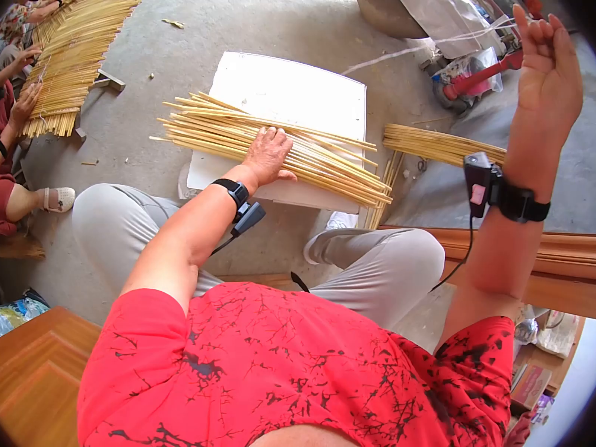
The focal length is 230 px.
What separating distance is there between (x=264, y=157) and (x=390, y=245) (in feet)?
0.970

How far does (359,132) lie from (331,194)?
20.7 cm

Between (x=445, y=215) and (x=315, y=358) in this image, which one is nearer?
(x=315, y=358)

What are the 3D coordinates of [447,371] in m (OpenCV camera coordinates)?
(0.160, 0.155, 0.163)

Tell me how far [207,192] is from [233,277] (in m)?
0.463

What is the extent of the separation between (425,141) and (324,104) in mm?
409

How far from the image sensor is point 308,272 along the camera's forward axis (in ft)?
2.591

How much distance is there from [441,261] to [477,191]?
0.784ft

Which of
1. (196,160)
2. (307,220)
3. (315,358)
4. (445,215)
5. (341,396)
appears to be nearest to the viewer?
(341,396)

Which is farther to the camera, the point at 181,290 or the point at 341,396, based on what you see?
the point at 181,290

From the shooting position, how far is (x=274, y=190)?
1.719ft

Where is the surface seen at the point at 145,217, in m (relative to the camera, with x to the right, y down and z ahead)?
(-0.254, -0.009, 0.321)

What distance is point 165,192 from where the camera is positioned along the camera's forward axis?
655 mm

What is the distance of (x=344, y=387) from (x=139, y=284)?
0.729 feet

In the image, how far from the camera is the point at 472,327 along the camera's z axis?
0.194 meters

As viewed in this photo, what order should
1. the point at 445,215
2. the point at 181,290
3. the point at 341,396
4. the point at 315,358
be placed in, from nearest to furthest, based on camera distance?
the point at 341,396 < the point at 315,358 < the point at 181,290 < the point at 445,215

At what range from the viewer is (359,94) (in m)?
0.590

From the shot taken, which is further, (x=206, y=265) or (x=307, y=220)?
(x=307, y=220)

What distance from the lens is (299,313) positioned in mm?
238

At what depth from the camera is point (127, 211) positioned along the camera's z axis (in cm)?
28.6

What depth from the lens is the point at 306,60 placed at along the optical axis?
2.548 feet

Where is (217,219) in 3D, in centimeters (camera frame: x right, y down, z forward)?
(-11.6, -0.6, 31.6)

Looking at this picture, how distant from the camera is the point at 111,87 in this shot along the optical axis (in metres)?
0.559
